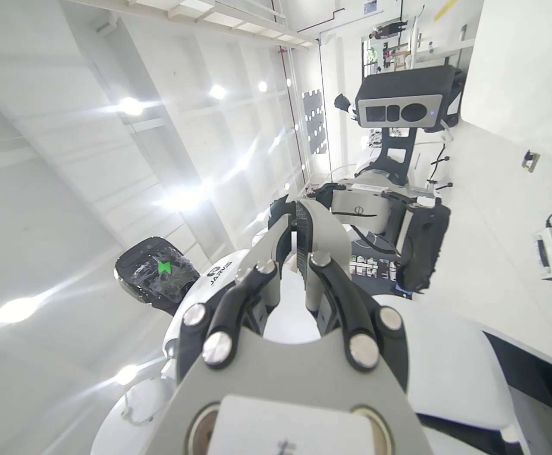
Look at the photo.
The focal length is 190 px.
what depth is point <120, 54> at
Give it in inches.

About 129.5 inches.

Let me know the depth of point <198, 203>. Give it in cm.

Roughly 447.0 centimeters from the viewpoint.

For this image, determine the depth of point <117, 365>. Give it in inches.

The camera is 128.6 inches from point <117, 365>.

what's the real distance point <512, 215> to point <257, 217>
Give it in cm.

~504.2 centimeters

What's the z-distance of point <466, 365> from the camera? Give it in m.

Close to 0.292 meters.

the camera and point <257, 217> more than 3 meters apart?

yes

